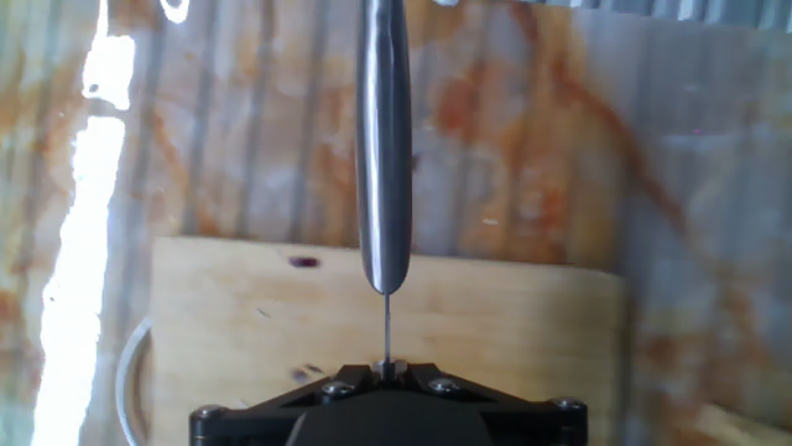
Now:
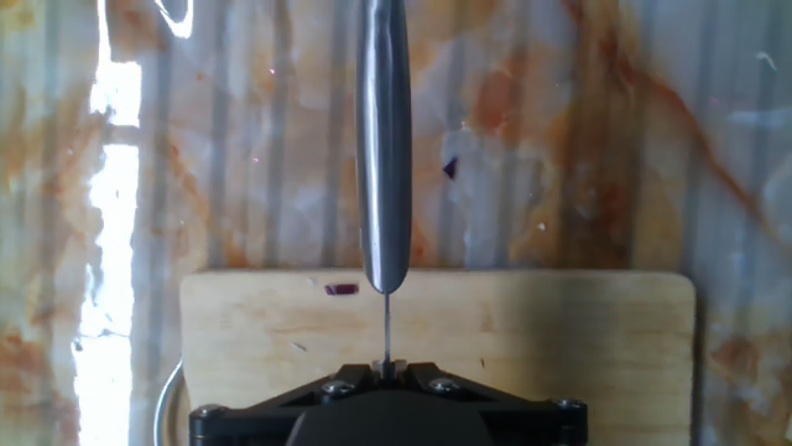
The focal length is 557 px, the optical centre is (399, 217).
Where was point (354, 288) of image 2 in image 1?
[317, 262]
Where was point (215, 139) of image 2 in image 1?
[198, 116]
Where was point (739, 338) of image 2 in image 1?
[662, 336]
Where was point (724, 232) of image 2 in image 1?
[650, 240]
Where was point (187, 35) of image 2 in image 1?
[181, 19]
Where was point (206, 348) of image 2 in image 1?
[172, 307]
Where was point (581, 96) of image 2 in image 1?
[533, 107]
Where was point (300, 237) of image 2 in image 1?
[269, 212]
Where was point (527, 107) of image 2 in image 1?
[486, 113]
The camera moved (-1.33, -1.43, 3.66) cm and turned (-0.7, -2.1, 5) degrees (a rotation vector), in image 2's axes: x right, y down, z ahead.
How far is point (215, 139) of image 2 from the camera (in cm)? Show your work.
Same point in image 1: (198, 116)
Lens distortion: small
Corrected for the turn = (198, 116) rotated by (0.7, 2.1, -5) degrees = (212, 127)
Shift in y = 127 − 139 = -12 px
Pixels from centre = 127 − 217 = -90 px
Depth = (focal length × move down − pixels from centre × move ahead) / shift = (557 × (-1.43) − (-90) × 3.66) / (-12) = (-796.51 − (-329.4)) / (-12) = -467.11 / (-12) = 38.9 cm
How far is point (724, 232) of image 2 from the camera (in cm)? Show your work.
Same point in image 1: (650, 240)
Lens distortion: small
Corrected for the turn = (650, 240) rotated by (0.7, 2.1, -5) degrees = (676, 210)
Shift in x = 676 − 724 = -48 px
Pixels from centre = 676 − 399 = 277 px
Depth = (focal length × move right − pixels from centre × move ahead) / shift = (557 × (-1.33) − 277 × 3.66) / (-48) = (-740.81 − 1013.82) / (-48) = -1754.63 / (-48) = 36.6 cm
